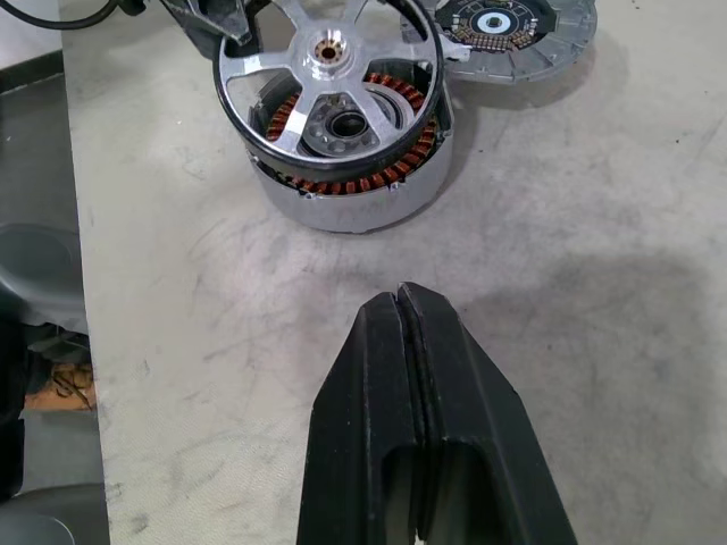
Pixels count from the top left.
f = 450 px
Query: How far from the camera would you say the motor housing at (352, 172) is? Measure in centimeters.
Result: 17.0
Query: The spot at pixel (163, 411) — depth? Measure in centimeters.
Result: 16.7
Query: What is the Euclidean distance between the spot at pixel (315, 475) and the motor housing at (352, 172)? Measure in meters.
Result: 0.129
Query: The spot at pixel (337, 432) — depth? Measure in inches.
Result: 2.4
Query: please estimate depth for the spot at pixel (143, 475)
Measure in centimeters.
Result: 15.7
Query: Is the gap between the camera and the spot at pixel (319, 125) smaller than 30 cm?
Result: Yes.
